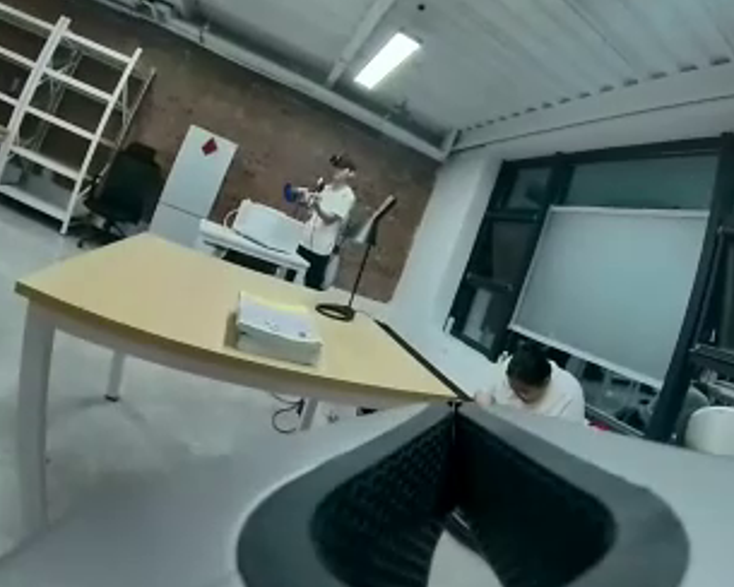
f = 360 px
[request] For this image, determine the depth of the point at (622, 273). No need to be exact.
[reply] roughly 223 centimetres
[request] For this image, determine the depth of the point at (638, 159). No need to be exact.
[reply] roughly 228 centimetres
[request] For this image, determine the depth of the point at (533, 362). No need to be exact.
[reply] roughly 151 centimetres
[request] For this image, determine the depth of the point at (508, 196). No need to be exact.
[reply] roughly 375 centimetres
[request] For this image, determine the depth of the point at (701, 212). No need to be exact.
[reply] roughly 170 centimetres
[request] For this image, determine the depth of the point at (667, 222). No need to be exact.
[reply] roughly 193 centimetres
